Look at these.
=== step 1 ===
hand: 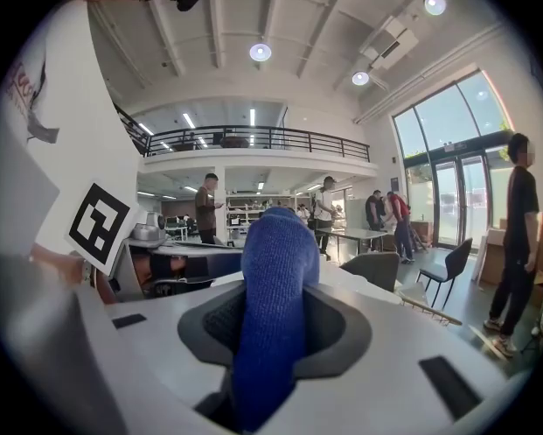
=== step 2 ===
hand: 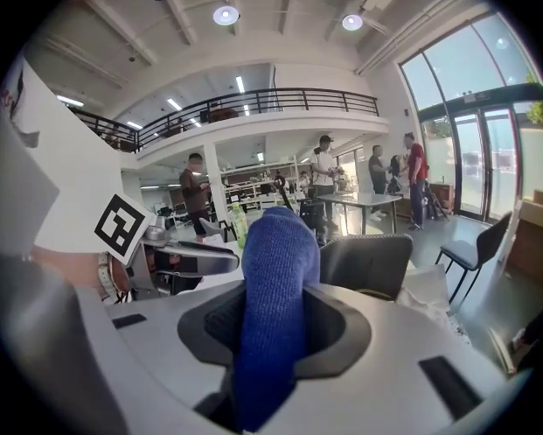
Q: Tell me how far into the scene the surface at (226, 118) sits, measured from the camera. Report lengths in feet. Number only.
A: 10.4
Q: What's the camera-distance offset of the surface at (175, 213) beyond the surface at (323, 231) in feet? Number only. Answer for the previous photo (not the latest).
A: 14.6
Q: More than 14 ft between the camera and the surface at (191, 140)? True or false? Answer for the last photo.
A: False
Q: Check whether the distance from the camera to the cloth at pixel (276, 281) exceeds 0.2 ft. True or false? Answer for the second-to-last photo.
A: True
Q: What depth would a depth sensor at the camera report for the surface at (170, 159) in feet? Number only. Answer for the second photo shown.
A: 11.1
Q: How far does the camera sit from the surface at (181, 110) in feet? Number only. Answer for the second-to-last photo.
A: 13.9
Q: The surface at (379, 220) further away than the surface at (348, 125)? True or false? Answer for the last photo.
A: False
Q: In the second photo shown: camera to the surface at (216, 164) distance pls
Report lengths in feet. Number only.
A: 9.9
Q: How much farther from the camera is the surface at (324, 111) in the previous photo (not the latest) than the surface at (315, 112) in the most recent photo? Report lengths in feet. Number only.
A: 4.0
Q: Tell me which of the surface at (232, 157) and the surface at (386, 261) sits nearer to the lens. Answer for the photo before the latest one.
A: surface at (386, 261)
